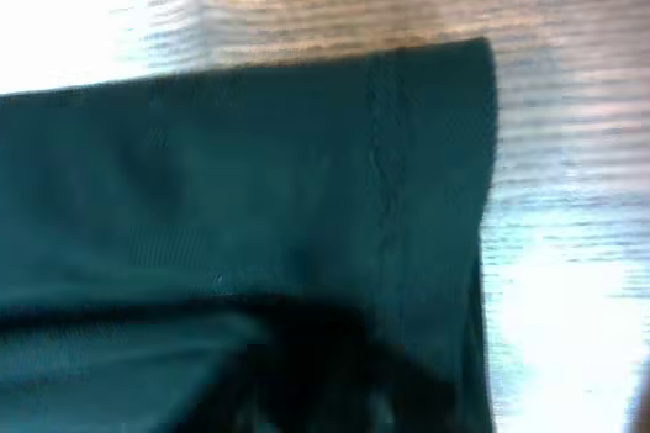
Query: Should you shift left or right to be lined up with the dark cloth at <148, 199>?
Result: left
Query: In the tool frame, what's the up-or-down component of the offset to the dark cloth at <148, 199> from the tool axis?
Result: 0.033 m up
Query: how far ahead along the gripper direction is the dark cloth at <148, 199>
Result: 0.018 m
